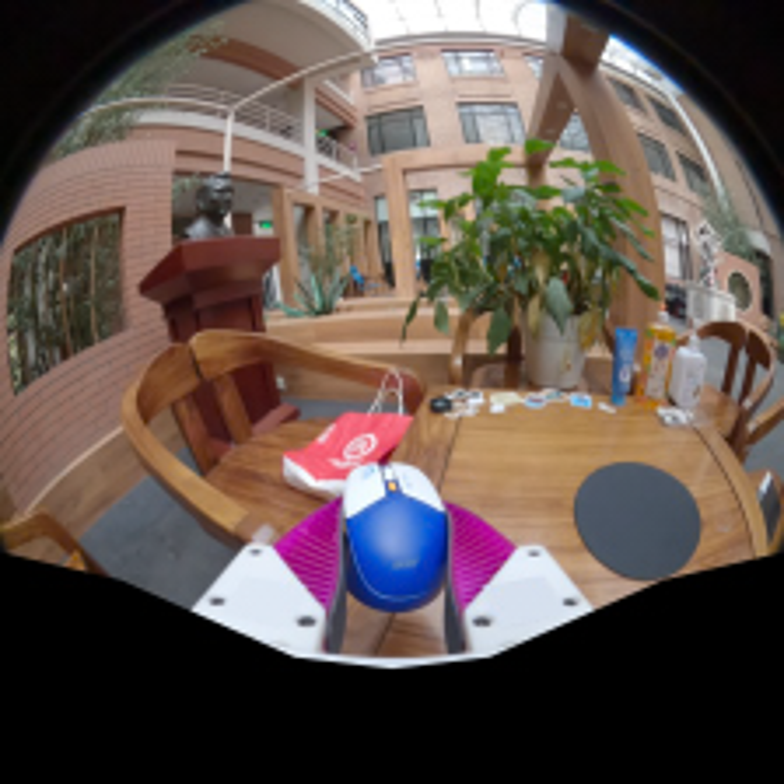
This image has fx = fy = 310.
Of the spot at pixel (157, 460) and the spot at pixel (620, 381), the spot at pixel (157, 460) is lower.
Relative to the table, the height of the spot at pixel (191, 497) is 0 cm.
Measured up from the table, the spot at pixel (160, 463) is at 3 cm.
